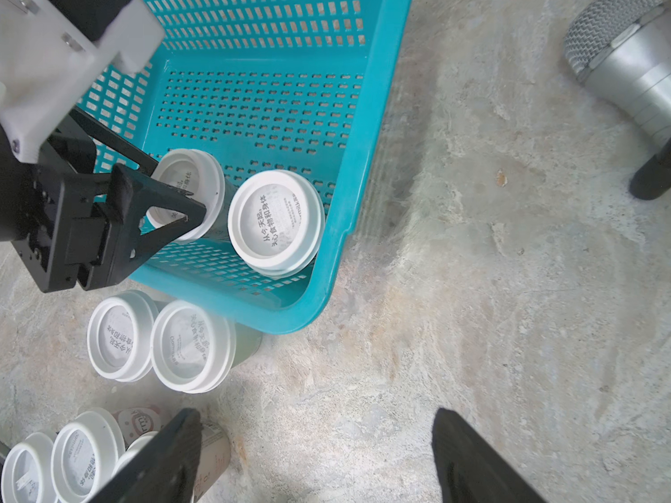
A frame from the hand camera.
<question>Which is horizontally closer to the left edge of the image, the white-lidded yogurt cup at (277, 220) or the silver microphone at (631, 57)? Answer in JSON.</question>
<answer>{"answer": "the white-lidded yogurt cup"}</answer>
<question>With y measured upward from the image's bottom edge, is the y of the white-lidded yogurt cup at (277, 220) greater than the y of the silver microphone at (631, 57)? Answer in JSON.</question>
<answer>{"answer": "no"}</answer>
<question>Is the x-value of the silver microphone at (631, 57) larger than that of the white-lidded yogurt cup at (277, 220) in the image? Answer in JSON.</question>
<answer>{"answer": "yes"}</answer>
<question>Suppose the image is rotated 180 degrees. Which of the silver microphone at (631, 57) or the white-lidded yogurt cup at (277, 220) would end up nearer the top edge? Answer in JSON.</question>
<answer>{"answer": "the white-lidded yogurt cup"}</answer>
